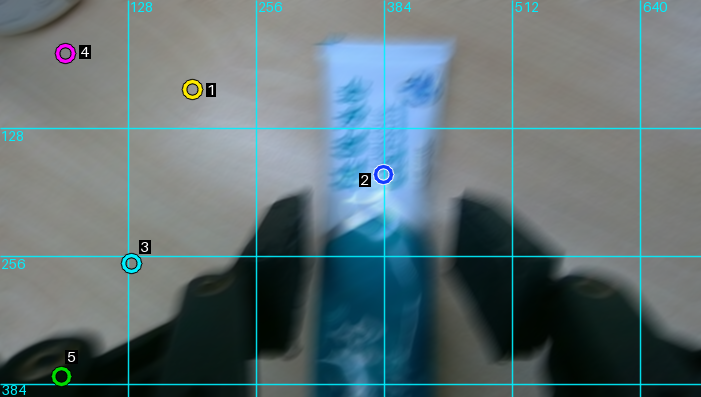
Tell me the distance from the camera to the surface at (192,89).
That's 5.5 in.
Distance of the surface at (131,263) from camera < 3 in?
No.
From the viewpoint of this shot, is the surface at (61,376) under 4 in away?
Yes.
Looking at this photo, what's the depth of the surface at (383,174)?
Depth: 4.2 in.
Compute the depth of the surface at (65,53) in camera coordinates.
Approximately 5.9 in.
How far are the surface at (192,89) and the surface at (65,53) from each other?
The distance is about 2.4 in.
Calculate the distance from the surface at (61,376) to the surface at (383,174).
About 3.3 in.
